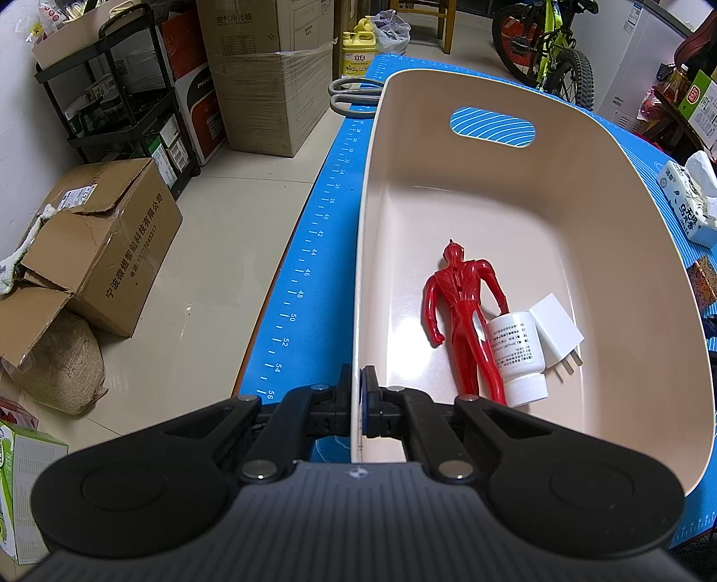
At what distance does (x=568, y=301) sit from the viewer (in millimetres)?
254

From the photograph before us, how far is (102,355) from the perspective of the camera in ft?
2.16

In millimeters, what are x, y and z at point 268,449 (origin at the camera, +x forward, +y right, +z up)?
(63, -19, -33)

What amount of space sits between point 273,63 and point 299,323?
79.8 centimetres

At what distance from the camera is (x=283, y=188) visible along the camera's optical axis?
3.065ft

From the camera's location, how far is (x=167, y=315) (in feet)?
2.38

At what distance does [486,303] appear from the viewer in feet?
0.82

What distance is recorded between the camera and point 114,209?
58.7cm

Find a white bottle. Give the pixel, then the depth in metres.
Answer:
(516,354), 0.197 metres

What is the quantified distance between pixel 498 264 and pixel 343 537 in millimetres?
269

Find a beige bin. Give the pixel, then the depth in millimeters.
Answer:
[516, 188], 296 millimeters

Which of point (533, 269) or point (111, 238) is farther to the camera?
point (111, 238)

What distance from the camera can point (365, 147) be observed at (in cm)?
34.4

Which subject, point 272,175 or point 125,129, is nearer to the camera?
point 125,129

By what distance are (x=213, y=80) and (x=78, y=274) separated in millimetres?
659

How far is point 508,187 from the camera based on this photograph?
0.30 m

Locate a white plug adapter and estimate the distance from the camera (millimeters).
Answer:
(556,325), 219 millimeters

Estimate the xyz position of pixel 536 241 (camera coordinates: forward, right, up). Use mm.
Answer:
(286, 170, 49)

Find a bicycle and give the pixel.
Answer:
(547, 49)

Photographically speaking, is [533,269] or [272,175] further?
[272,175]

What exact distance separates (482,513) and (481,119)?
18.15 inches
